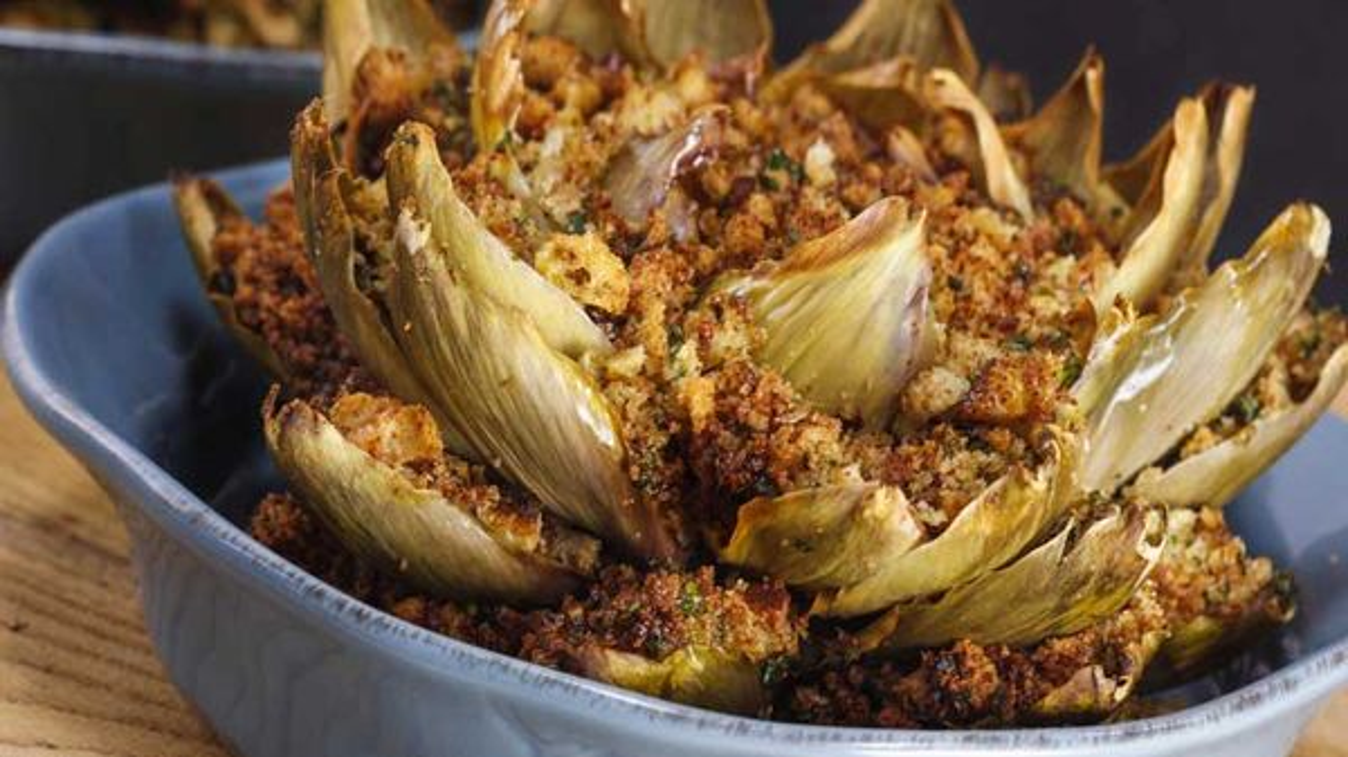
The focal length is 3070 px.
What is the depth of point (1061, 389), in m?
0.310
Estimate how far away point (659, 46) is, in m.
0.372
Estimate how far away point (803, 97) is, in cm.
35.8
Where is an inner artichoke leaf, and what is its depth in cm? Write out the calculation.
Position in the image: (515, 398)
Edges: (398, 219), (659, 555)
Size in the image = √((659 - 398)² + (555 - 219)²) = 425 px
Physical size ≈ 4.2 cm
Distance = focal length · physical size / size in the image = 3070 · 4.2 / 425 = 30.3 cm
